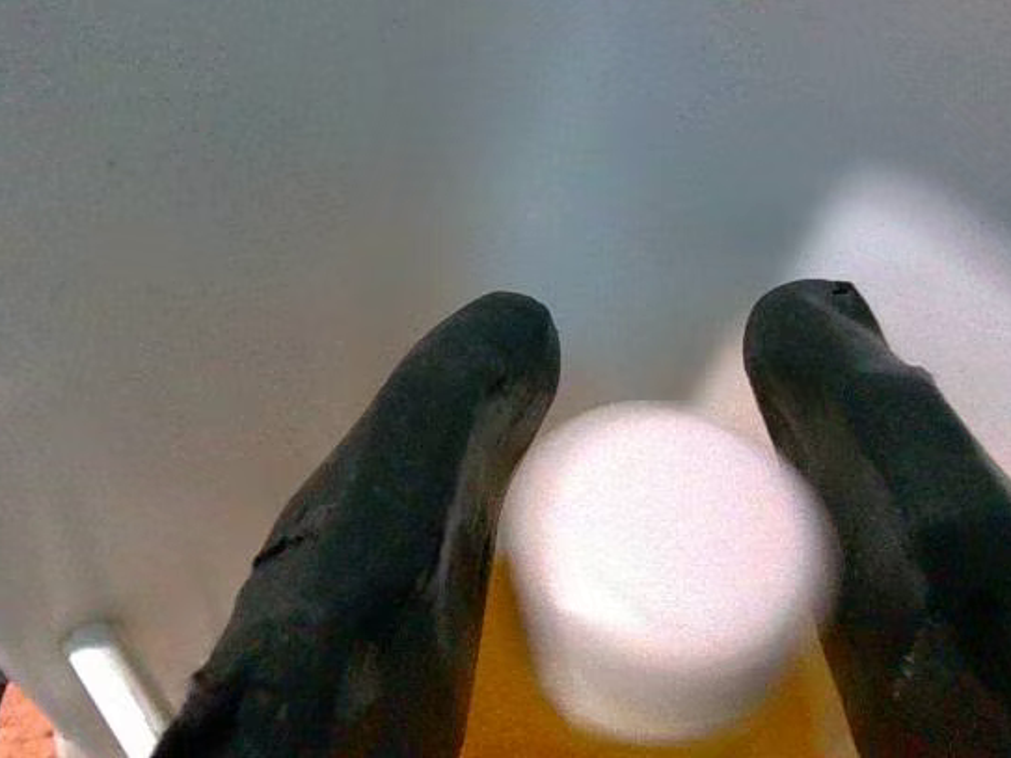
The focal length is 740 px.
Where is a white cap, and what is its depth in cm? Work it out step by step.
Position in the image: (667, 548)
Endpoints: (521, 606), (827, 526)
Span in pixels = √((827 - 521)² + (606 - 526)²) = 316 px
Physical span ≈ 3.0 cm
Depth = focal length × physical span / span in pixels = 740 × 3.0 / 316 = 7.0 cm
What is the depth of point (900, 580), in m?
0.060
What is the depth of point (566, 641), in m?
0.067
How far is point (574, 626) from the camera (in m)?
0.067
